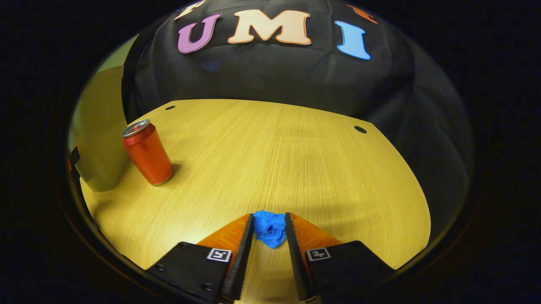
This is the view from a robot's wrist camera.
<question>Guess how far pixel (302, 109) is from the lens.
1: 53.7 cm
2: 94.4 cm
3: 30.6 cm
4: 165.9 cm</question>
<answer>1</answer>
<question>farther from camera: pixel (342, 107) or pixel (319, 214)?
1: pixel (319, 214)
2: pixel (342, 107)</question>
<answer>2</answer>
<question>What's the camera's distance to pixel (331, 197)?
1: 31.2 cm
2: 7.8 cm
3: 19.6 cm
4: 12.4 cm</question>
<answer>3</answer>
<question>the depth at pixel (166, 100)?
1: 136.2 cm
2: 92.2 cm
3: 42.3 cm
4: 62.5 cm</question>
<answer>4</answer>
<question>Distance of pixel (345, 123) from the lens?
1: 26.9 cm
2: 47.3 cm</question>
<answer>2</answer>
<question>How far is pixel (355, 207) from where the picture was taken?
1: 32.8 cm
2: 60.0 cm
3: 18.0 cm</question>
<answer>3</answer>
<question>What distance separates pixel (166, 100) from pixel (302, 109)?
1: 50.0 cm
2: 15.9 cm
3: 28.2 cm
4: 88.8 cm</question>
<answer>4</answer>
